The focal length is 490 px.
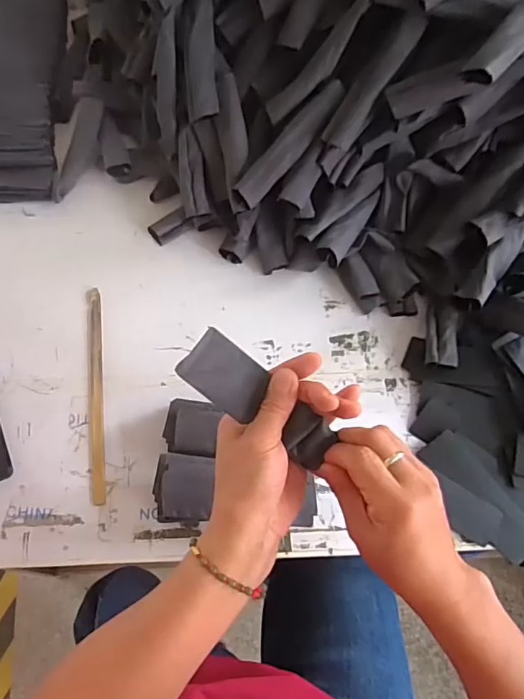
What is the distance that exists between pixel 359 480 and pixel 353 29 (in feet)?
1.551

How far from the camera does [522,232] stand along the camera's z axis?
64.3 cm

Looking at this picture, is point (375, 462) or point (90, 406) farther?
point (90, 406)

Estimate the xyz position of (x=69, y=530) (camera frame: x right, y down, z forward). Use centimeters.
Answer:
(-20.4, 19.2, 47.9)

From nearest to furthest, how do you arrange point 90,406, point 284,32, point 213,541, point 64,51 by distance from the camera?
point 213,541
point 90,406
point 284,32
point 64,51

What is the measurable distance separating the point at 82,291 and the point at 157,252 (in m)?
0.112

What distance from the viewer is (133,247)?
0.656 meters

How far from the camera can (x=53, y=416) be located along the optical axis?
53.7 cm

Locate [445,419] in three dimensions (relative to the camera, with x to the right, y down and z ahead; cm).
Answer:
(20.5, 8.6, 59.8)

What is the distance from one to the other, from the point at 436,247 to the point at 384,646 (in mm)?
466

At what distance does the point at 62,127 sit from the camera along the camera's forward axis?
74.1 cm

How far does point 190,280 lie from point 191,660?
1.483 feet

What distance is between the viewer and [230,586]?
324mm

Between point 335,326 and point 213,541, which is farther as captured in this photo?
point 335,326

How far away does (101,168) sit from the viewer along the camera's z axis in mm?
686

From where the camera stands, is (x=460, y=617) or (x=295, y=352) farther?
(x=295, y=352)

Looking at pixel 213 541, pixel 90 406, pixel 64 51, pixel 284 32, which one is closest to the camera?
pixel 213 541

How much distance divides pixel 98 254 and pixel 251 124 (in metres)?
0.243

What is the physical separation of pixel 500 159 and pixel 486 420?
29.9 centimetres

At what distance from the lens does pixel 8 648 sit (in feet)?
3.338

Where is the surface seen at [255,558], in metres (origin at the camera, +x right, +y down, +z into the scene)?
(-0.005, 0.149, 0.335)

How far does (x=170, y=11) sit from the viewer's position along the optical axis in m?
0.597

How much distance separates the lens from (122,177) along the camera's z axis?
0.679 m
